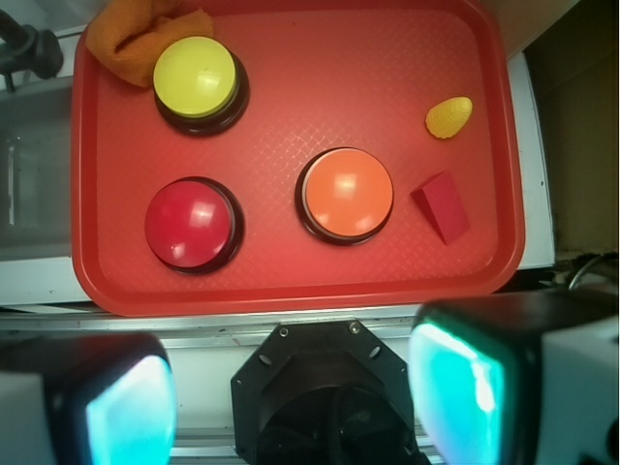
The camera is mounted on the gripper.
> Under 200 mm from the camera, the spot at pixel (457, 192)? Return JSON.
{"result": false}
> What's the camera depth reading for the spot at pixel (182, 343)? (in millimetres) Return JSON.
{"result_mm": 284}
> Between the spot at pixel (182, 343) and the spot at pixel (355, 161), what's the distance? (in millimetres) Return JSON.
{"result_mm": 219}
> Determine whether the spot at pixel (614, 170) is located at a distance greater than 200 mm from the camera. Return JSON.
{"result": true}
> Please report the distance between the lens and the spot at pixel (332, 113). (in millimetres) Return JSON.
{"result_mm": 294}
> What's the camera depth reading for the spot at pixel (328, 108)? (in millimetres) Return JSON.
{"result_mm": 294}
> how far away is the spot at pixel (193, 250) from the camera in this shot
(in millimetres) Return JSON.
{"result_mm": 259}
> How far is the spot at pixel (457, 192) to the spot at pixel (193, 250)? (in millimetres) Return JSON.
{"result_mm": 231}
